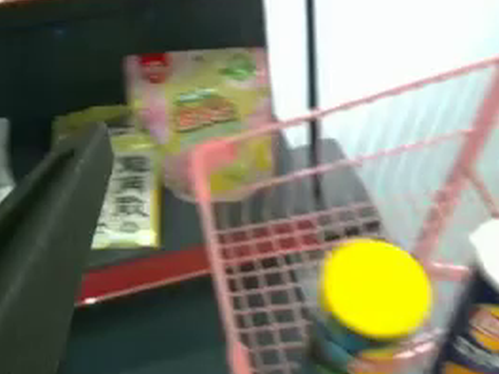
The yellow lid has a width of 7 cm.
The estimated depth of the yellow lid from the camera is 39 cm.
